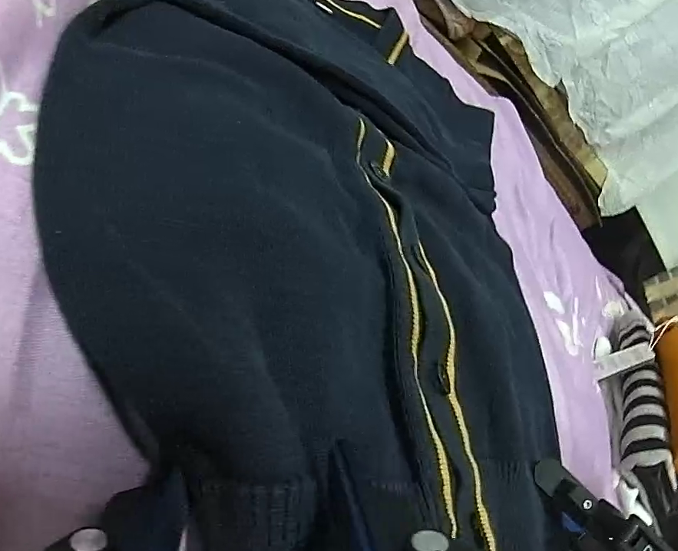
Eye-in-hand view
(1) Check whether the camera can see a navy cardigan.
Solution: yes
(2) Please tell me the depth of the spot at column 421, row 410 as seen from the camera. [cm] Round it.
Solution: about 17cm
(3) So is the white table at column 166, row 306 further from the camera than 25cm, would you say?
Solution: no white table in view
